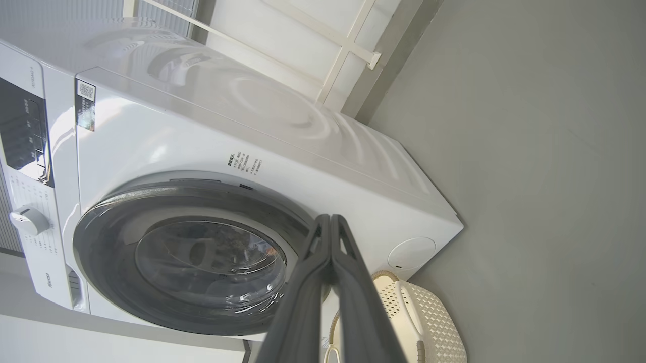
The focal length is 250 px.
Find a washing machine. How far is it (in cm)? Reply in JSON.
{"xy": [178, 164], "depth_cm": 34.2}
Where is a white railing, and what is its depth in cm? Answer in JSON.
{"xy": [346, 41], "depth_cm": 92.4}
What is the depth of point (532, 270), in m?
0.362
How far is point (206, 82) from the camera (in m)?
0.417
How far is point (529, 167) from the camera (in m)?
0.414
